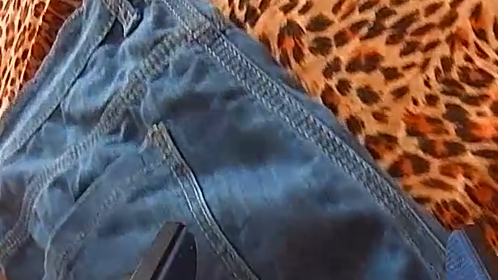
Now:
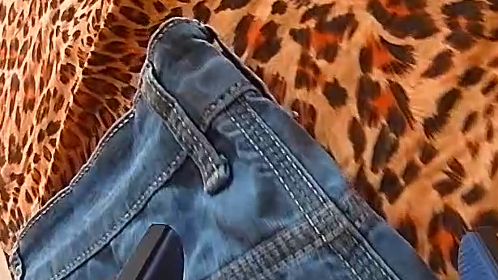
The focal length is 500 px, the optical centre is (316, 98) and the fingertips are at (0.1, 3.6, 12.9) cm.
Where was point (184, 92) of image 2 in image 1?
out of view
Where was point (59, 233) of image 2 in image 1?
[24, 114]
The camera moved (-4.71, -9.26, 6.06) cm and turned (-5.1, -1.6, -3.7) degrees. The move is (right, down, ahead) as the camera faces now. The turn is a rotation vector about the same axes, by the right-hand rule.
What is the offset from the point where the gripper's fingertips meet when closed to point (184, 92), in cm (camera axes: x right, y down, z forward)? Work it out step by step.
Same point in image 1: out of view, so can't triangulate
Depth by eye ≈ 17.6 cm
Right of the camera = (x − centre x) × depth ÷ focal length = (184 − 316) × 17.6 ÷ 500 = -4.6 cm
Down from the camera = (y − centre y) × depth ÷ focal length = (92 − 98) × 17.6 ÷ 500 = -0.2 cm
Offset = (right, down, depth) − fingertips = (-4.6, -0.2, 17.6) − (0.1, 3.6, 12.9) = (-4.7, -3.8, 4.7) cm
Between the fingers? no
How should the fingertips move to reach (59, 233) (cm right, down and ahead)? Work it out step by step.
Same point in image 1: (24, 114)
Lens distortion: too large to triangulate
Depth by eye ≈ 21.5 cm
Right of the camera ≈ -12.6 cm
Down from the camera ≈ 6.6 cm
Offset = (right, down, depth) − fingertips = (-12.6, 6.6, 21.5) − (0.1, 3.6, 12.9) = (-12.7, 3.0, 8.6) cm
Between the fingers? no
